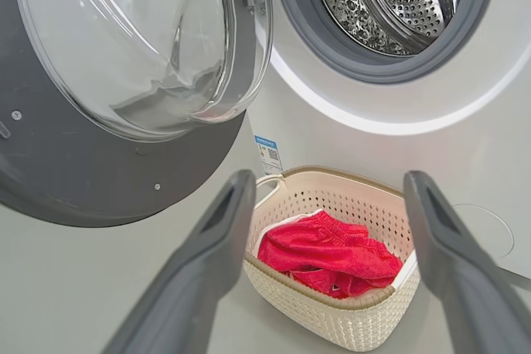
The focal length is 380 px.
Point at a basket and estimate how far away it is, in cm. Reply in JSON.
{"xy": [354, 322], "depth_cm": 46.8}
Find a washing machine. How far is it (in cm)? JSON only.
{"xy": [86, 7], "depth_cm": 30.4}
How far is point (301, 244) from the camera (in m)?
0.54
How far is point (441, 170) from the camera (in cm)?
54.7
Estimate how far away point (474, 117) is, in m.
0.47
